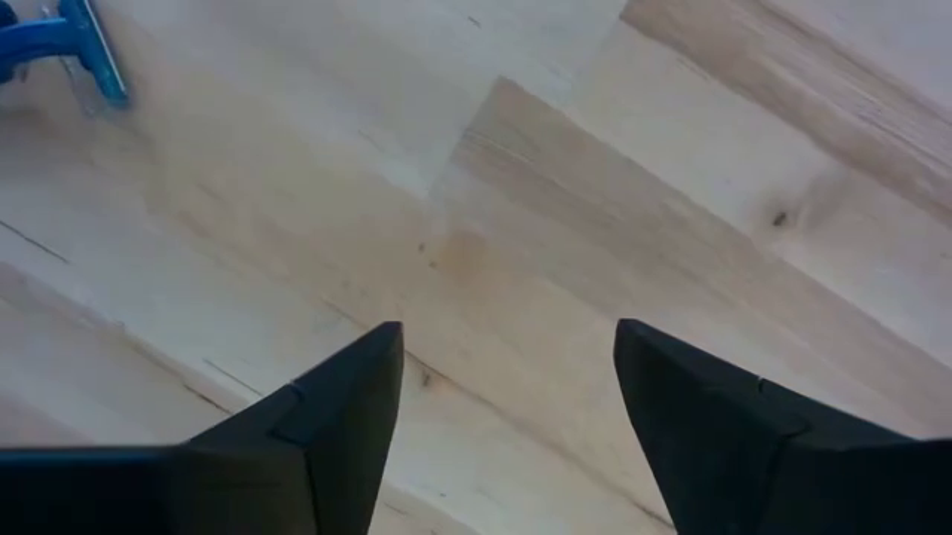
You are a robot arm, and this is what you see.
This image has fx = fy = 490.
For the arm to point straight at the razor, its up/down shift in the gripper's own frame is 7cm up.
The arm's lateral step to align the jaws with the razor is 13cm to the left.
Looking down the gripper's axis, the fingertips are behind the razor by 5cm.
